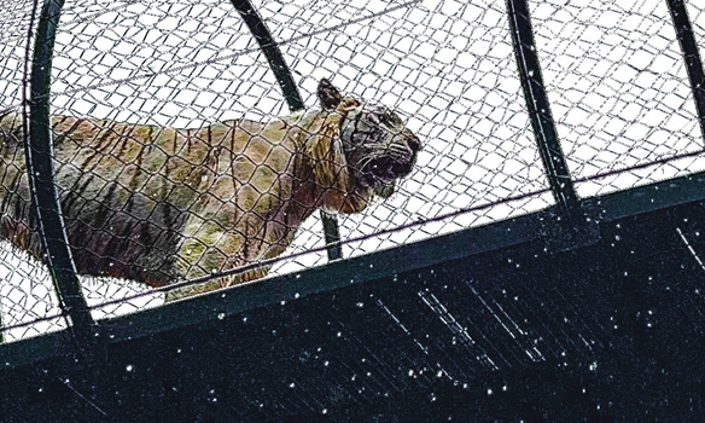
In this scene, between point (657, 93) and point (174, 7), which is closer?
point (657, 93)

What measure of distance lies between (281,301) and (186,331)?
23 centimetres

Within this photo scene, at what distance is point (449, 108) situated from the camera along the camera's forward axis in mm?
3605

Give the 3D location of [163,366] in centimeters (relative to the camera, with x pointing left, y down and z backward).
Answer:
(40, 33, -334)

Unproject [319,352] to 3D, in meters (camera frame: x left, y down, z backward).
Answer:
(0.07, 0.29, -3.28)

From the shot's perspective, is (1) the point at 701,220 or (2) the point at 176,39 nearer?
(1) the point at 701,220

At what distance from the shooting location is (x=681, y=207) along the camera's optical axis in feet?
9.78

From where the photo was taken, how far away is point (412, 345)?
10.8ft

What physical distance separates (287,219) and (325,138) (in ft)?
0.85

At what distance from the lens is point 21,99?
142 inches

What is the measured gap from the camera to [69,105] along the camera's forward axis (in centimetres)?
393

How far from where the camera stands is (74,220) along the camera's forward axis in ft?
13.5

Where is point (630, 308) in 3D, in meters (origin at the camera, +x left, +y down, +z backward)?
(-0.56, 0.20, -3.22)

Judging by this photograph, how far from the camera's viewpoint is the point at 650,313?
10.6ft

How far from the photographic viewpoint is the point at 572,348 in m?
3.33

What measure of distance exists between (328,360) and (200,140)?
1107mm

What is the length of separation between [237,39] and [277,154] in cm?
32

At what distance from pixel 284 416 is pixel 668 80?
1116 mm

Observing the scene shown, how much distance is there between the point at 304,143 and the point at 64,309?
1.08 m

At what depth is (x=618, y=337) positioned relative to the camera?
10.8ft

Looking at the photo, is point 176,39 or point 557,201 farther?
point 176,39
